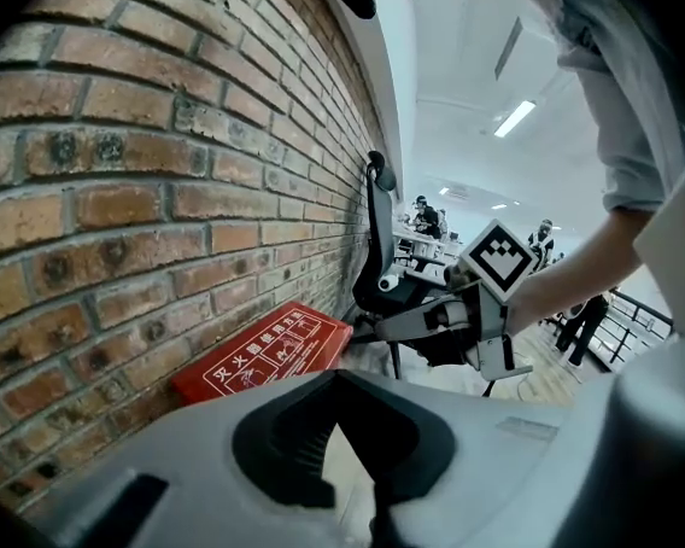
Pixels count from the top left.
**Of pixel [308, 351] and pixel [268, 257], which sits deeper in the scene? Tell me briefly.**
That's pixel [268, 257].

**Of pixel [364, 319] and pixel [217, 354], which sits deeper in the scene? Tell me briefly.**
That's pixel [364, 319].

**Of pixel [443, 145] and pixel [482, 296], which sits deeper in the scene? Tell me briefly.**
That's pixel [443, 145].

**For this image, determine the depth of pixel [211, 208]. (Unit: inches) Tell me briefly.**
Roughly 9.4 in from the viewpoint.

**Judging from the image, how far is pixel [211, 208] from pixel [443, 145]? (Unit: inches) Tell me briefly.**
Around 174.2 in, point to point.

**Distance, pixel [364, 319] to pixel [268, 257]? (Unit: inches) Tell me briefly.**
They're about 44.5 in apart.

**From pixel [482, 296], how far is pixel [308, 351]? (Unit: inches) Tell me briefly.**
About 12.2 in apart.

